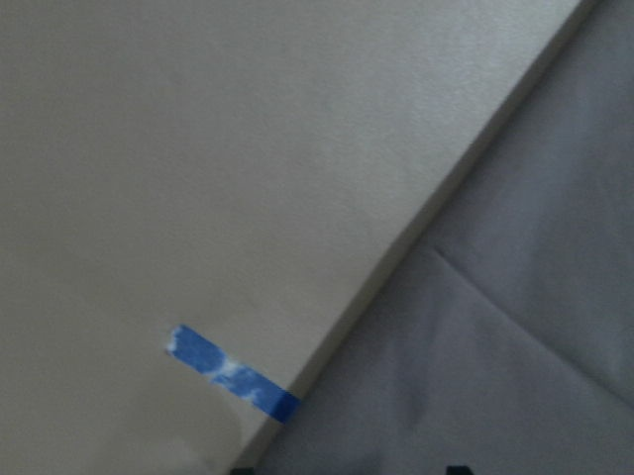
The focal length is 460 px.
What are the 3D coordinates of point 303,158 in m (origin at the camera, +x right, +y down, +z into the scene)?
(-0.005, -0.026, 0.150)

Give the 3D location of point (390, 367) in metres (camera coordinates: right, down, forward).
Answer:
(0.027, 0.047, 0.170)

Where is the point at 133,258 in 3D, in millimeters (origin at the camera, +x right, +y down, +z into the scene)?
(-55, 6, 137)

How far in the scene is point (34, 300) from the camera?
13.0 centimetres

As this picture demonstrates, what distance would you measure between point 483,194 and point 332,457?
112 mm

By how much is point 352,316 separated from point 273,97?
7.9cm

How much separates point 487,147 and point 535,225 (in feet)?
0.12

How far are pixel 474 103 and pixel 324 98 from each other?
5.7 cm

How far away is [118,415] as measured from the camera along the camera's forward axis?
142 mm

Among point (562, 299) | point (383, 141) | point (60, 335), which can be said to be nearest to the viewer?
point (60, 335)

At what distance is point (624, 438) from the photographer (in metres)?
0.21

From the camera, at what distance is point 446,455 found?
0.18m

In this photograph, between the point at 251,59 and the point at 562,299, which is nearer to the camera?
the point at 251,59

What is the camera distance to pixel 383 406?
6.73 inches

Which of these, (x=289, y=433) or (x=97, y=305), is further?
(x=289, y=433)

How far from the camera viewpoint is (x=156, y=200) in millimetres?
137

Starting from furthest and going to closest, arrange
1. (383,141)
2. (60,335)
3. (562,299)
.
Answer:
(562,299)
(383,141)
(60,335)

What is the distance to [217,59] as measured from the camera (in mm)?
137

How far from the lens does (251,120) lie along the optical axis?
143 millimetres

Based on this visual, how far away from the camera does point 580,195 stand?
187 millimetres

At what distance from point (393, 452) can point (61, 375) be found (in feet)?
0.39

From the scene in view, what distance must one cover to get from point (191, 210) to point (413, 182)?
7.7 centimetres

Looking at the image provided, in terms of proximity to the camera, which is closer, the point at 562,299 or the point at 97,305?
the point at 97,305
